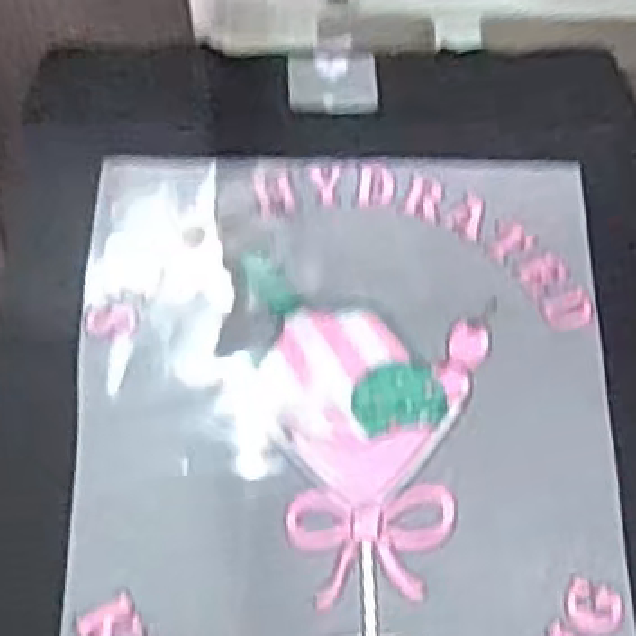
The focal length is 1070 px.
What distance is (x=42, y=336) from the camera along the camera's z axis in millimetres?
619

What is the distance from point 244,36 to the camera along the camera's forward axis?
94.4cm

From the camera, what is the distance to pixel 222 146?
0.72m

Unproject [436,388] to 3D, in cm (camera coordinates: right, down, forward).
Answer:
(6.8, 4.0, 60.3)

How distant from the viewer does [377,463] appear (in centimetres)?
57.8

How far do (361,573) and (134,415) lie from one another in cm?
15.6

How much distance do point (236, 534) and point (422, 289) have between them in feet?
0.61

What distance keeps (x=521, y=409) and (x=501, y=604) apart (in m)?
0.12

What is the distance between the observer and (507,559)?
0.55 m

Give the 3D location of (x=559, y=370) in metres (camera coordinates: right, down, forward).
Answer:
(0.141, 0.031, 0.611)

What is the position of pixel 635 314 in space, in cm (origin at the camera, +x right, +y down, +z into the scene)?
(19.0, -0.2, 63.0)

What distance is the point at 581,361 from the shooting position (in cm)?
61.5

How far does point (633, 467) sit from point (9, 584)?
1.101 feet

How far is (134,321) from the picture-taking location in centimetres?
63.0

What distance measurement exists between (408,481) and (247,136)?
27.6cm

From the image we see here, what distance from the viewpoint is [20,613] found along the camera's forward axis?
1.742 ft

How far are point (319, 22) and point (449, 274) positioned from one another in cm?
37.9

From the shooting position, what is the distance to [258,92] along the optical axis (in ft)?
2.48
